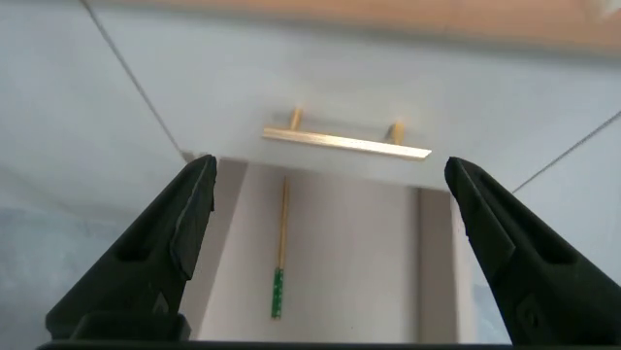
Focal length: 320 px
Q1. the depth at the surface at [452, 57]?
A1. 228 millimetres

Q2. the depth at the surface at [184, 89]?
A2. 293 millimetres

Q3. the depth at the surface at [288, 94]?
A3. 284 millimetres

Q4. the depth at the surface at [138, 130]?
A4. 365 millimetres

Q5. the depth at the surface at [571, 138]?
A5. 291 millimetres

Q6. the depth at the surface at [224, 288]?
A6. 486 millimetres

